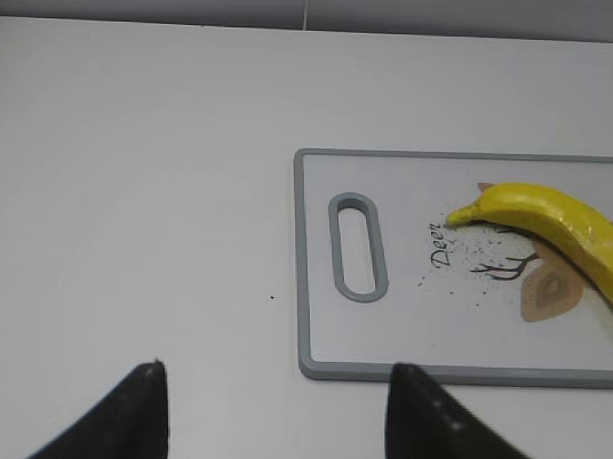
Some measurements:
**Is the board at pixel (x=316, y=287) positioned to the left or right of the gripper in this frame?**
right

**Along the approach vector, what's the offset from the TCP to the board at pixel (x=316, y=287)? Give it in cm. Just the number.**
27.9

